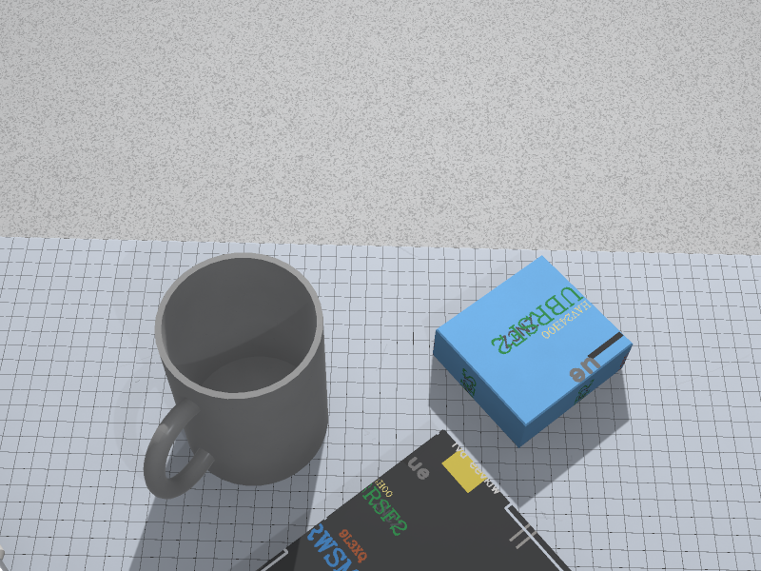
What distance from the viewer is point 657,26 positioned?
1.945 metres

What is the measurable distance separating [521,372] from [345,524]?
0.123 meters

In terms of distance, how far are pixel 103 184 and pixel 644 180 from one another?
2.835 feet

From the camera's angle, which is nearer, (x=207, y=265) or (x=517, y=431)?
(x=207, y=265)

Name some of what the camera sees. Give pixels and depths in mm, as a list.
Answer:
- mug (240, 350): 603 mm

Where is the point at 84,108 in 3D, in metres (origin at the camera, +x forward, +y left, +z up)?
(1.822, 0.491, 0.292)

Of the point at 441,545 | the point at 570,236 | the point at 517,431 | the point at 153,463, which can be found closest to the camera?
the point at 153,463

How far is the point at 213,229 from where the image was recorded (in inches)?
66.98

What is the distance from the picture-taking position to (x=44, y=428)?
59.1 cm

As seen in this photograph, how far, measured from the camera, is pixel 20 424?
0.592 meters

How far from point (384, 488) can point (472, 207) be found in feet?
3.978

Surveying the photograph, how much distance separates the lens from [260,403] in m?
0.494

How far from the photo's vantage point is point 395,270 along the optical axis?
0.647 metres

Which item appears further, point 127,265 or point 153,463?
point 127,265

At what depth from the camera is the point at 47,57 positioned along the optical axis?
6.166 ft

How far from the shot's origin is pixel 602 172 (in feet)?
5.818

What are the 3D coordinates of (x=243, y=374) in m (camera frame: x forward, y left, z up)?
(0.606, 0.076, -0.049)

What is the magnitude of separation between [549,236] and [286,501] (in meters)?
1.191
